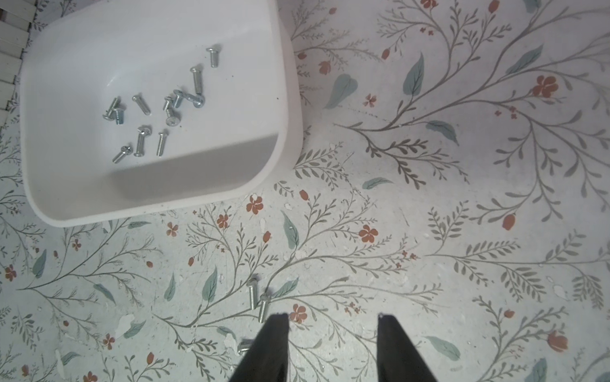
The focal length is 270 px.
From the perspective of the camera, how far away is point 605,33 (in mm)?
162

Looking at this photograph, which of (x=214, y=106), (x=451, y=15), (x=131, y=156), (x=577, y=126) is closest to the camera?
(x=577, y=126)

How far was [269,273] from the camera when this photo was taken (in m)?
0.250

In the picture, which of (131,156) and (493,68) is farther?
(131,156)

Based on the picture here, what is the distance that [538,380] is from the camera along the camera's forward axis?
0.585 ft

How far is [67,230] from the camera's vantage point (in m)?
0.335

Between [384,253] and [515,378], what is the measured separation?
0.388 feet

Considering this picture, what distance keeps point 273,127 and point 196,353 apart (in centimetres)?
21.2

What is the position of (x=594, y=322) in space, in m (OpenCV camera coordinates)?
(0.194, 0.082, 0.167)

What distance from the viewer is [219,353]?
0.266 metres

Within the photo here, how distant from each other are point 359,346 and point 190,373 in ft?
0.546

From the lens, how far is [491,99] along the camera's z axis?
0.187 meters

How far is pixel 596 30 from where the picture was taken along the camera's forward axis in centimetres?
16.4

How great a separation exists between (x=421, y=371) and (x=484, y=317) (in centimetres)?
16.5

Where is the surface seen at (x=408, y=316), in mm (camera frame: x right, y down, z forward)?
(81, 91, 208)

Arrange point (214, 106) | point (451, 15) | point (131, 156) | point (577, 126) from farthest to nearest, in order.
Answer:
point (131, 156) → point (214, 106) → point (451, 15) → point (577, 126)

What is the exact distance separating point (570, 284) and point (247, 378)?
0.221 meters

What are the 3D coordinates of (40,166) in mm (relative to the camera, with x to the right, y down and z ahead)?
(-229, -21, 260)

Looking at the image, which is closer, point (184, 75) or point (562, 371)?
point (562, 371)

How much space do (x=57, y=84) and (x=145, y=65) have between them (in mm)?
75

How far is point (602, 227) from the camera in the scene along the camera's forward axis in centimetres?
16.4

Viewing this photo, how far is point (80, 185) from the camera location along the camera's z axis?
283 mm
